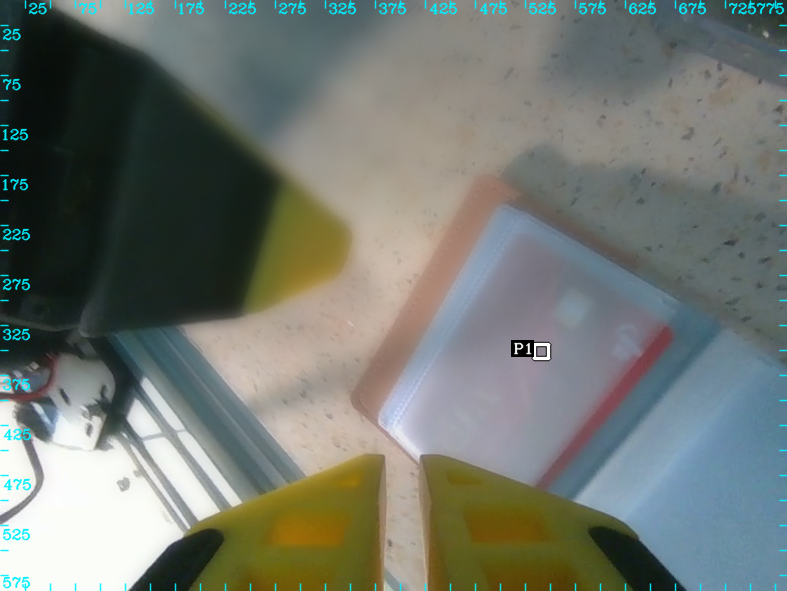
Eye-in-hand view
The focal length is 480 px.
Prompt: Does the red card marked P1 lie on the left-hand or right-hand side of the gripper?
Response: Going by the photo, right.

